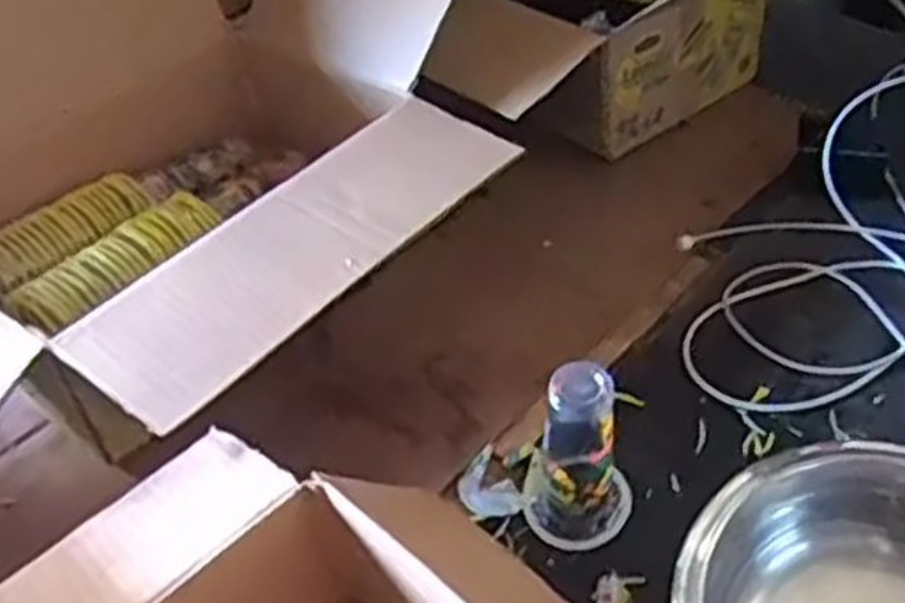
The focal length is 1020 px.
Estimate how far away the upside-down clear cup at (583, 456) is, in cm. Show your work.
Edge pixels: (580, 359), (580, 552)
True size ≈ 12.4 cm
Size in pixels = 552 − 359 = 193 px
Distance = focal length × true size ÷ size in pixels = 1020 × 12.4 ÷ 193 = 65.5 cm
